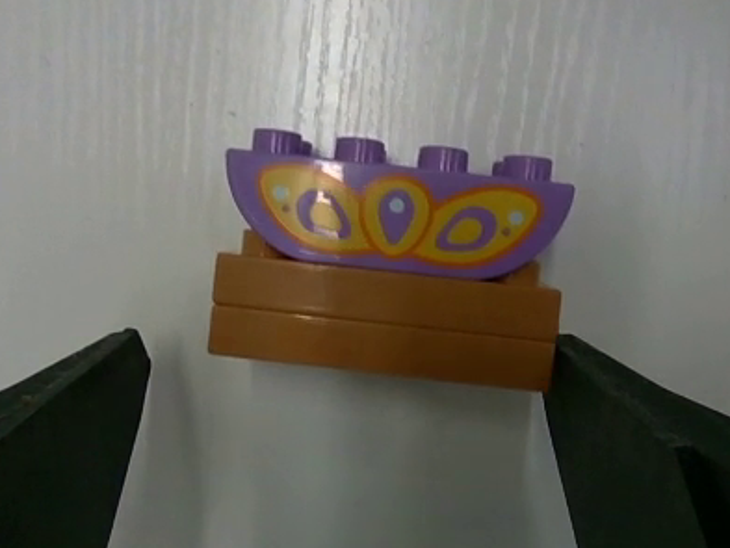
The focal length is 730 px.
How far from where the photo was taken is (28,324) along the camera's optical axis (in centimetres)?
16.8

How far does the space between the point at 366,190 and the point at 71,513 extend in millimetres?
72

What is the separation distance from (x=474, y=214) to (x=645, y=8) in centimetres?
6.6

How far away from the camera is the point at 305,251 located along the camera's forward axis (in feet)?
0.433

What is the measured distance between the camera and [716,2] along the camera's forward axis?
0.153m

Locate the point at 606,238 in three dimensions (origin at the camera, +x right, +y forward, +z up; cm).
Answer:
(5.3, 15.9, 0.8)

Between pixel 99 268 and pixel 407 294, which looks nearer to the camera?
pixel 407 294

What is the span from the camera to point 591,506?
0.390ft

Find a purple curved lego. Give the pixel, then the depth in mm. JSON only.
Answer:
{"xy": [398, 205], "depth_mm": 131}

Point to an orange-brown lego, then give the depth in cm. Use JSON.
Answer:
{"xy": [385, 324], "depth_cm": 13.3}

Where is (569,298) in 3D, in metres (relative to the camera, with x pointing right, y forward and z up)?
(0.045, 0.160, -0.005)

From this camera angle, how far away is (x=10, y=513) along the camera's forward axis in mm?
98

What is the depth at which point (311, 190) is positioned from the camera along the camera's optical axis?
13.1 centimetres

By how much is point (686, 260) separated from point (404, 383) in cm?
6.8

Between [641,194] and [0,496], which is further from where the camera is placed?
[641,194]

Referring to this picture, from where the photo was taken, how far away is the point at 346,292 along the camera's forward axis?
0.132m

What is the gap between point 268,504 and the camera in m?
0.168

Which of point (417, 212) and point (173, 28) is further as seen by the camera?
point (173, 28)

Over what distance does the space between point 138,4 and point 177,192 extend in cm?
4.2
